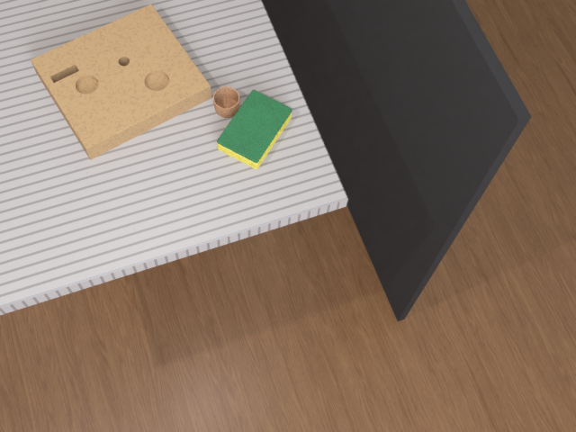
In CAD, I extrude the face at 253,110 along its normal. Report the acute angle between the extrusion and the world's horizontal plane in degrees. 90°.
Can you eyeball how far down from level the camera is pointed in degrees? 65°.
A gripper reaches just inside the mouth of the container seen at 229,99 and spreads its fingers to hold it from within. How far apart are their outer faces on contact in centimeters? 4 cm.
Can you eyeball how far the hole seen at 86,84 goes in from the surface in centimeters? 1 cm.
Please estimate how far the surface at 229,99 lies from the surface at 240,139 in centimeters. 9 cm.
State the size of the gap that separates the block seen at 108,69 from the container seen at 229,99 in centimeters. 1 cm.
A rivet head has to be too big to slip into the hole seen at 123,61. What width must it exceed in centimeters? 2 cm.
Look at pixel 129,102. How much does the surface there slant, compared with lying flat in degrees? 0°.
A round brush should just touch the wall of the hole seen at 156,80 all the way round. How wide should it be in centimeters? 4 cm.
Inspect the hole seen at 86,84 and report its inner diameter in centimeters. 3 cm.
